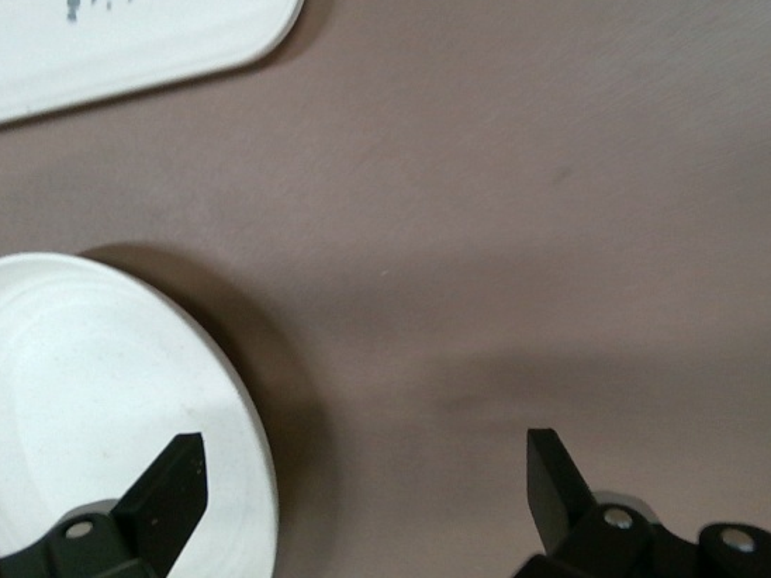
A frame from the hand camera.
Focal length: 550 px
need to line the fingers up with the tray located at (104, 2), which way, left or right?
=> left
What lateral offset do the fingertips have to make up to be aligned with the plate located at (76, 409) in centimetres?
=> 13.3 centimetres to the left
To aim straight at the tray located at (104, 2), how far up or down in the gripper frame should the gripper travel in centimetres?
=> 14.8 centimetres up
What's the depth to the tray located at (104, 2) in centimetres?
=> 21.2 centimetres
